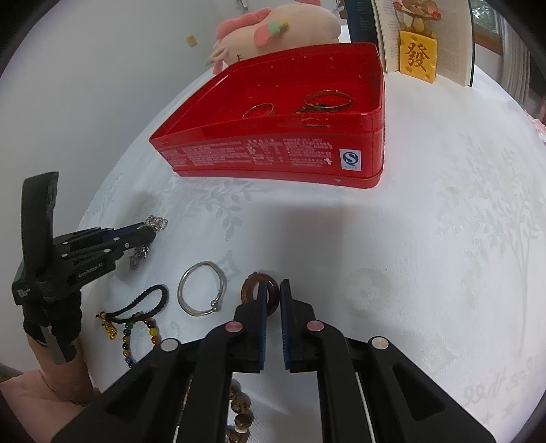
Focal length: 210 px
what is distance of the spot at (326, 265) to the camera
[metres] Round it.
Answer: Looks like 0.13 metres.
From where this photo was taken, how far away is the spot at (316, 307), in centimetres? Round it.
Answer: 12 centimetres from the camera.
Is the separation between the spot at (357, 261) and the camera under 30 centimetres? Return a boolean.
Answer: true
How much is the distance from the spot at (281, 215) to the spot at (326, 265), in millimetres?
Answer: It comes to 55 millimetres.
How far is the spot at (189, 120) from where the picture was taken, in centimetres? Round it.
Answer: 25 centimetres or so.
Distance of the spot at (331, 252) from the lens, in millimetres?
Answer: The depth is 138 millimetres.
